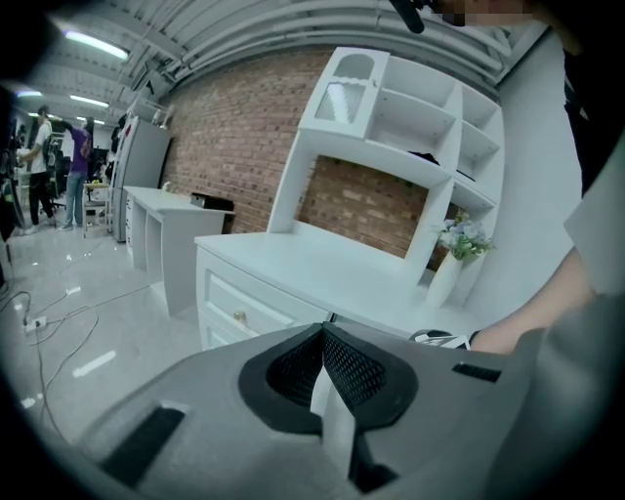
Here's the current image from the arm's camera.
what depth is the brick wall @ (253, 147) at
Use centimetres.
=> I'd estimate 91.9 cm.
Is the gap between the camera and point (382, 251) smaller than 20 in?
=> no
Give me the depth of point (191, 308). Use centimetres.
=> Depth: 87.6 cm.
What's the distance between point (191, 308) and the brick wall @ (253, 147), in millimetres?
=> Around 1289 mm.
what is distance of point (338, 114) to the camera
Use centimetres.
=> The depth is 49.1 cm.
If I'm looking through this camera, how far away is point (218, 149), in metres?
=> Point (218, 149) sits about 0.996 m away.
